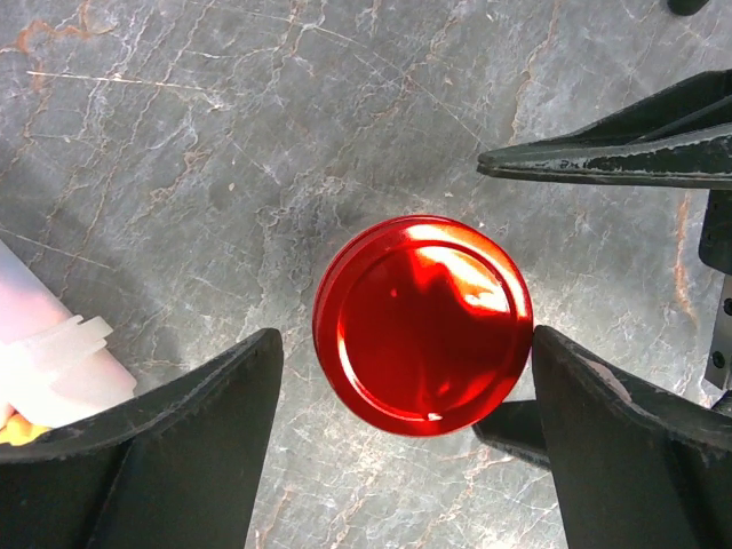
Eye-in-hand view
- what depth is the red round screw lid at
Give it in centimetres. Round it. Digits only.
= 14
